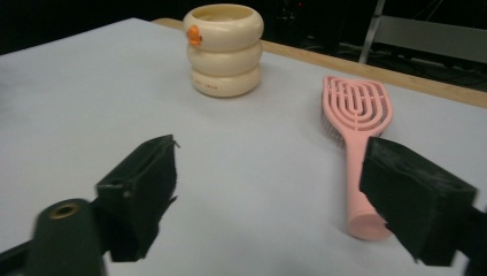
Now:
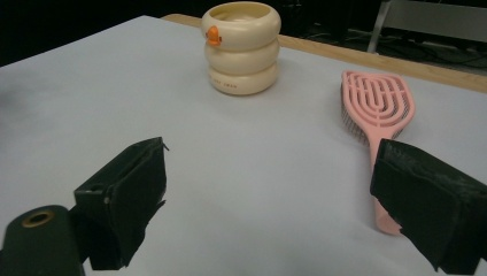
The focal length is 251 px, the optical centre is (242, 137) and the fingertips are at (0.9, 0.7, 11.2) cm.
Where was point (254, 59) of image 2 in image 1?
[235, 60]
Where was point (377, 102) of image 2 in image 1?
[356, 107]
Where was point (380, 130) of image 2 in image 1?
[358, 134]
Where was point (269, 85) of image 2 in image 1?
[251, 88]
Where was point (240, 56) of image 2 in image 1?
[221, 57]
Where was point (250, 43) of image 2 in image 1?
[232, 44]
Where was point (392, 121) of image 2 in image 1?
[370, 125]
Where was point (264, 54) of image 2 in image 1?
[246, 56]
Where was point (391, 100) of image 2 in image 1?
[370, 105]
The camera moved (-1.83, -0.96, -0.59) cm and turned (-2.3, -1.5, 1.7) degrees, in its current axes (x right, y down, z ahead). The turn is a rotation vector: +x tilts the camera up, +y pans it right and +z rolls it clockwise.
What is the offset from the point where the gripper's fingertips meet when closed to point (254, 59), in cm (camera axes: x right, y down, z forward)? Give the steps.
Same point in image 1: (235, 60)
Lens distortion: small
Corrected for the turn = (235, 60) rotated by (2.3, 1.5, -1.7) degrees = (239, 49)
Parallax in x = 239 - 254 = -15 px
Pixels from centre = 239 - 242 = -3 px
Depth = (focal length * move right - pixels from centre * move ahead) / parallax = (251 * (-1.83) - (-3) * (-0.59)) / (-15) = (-459.33 - 1.77) / (-15) = -461.1 / (-15) = 30.7 cm
Right of the camera = (x - centre x) * depth / focal length = (254 - 242) * 30.7 / 251 = 1.5 cm
Down from the camera = (y - centre y) * depth / focal length = (59 - 137) * 30.7 / 251 = -9.5 cm
From the fingertips = (right, down, depth) - fingertips = (1.5, -9.5, 30.7) - (0.9, 0.7, 11.2) = (0.6, -10.2, 19.5) cm
If I closed now, would that point be between the fingertips? no
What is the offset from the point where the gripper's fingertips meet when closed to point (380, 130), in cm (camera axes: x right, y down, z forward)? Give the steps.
Same point in image 1: (358, 134)
Lens distortion: small, but the point shifts too little to triangulate reliably
Estimated depth ≈ 25.2 cm
Right of the camera = (x - centre x) * depth / focal length = (380 - 242) * 25.2 / 251 = 13.9 cm
Down from the camera = (y - centre y) * depth / focal length = (130 - 137) * 25.2 / 251 = -0.7 cm
From the fingertips = (right, down, depth) - fingertips = (13.9, -0.7, 25.2) - (0.9, 0.7, 11.2) = (13.0, -1.4, 14.0) cm
If I closed now, would that point be between the fingertips? no
